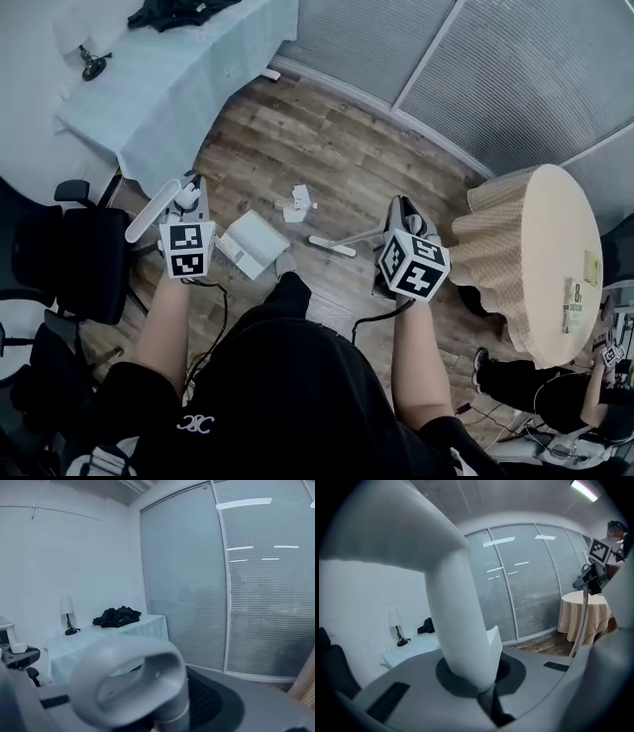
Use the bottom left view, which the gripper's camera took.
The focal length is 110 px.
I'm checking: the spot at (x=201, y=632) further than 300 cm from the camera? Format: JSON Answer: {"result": false}
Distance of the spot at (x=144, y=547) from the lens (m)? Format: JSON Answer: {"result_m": 1.479}
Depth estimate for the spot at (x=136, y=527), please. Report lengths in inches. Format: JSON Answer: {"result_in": 58.7}
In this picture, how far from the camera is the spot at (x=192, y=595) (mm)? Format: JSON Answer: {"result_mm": 1168}
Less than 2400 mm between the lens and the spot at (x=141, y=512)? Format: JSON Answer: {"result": true}
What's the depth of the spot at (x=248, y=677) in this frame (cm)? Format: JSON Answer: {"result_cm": 85.2}
